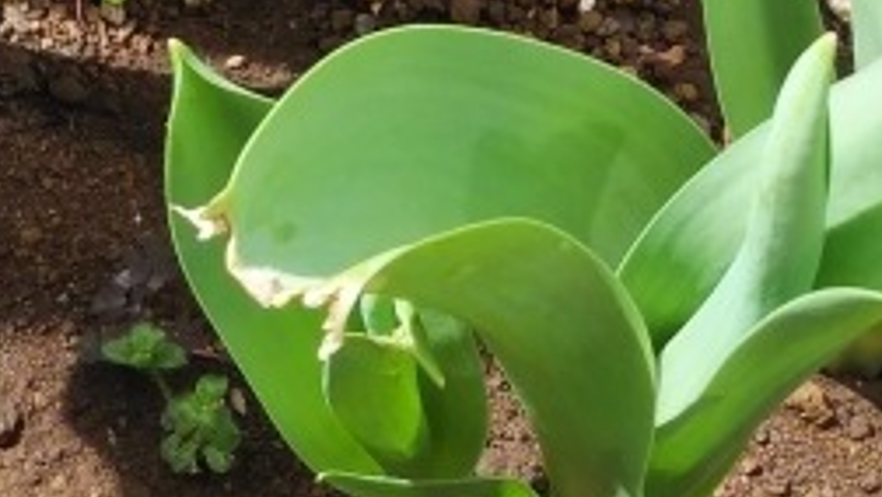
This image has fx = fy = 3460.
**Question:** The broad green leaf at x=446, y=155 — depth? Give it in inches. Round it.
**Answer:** 28 in.

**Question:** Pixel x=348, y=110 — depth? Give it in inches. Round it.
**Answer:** 27 in.

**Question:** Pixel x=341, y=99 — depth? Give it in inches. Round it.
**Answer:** 26 in.

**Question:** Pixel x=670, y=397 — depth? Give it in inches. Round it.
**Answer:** 28 in.

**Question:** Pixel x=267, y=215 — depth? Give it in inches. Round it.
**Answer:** 26 in.

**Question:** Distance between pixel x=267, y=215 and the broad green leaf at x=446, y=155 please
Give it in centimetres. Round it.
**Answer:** 6 cm

